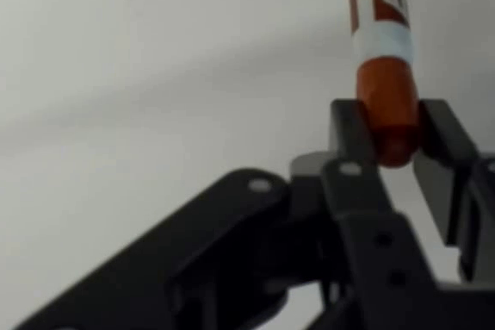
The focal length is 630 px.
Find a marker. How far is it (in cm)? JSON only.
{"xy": [380, 36], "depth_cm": 17.1}
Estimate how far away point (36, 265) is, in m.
0.268
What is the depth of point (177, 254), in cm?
10.0
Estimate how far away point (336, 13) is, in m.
0.249
